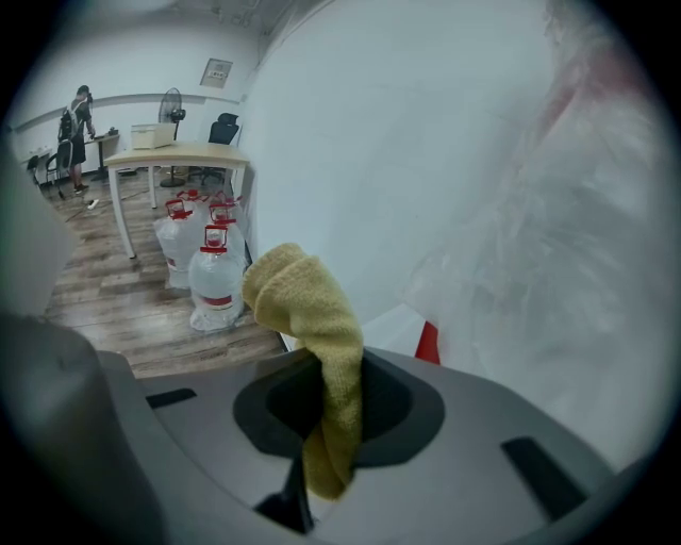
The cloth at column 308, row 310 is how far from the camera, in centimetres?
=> Depth: 9 cm.
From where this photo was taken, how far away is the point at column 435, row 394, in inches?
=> About 2 in from the camera.
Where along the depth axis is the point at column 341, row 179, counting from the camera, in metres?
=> Maybe 0.37 m.
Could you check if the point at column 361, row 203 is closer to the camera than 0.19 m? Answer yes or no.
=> no
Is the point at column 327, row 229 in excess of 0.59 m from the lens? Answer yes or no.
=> no
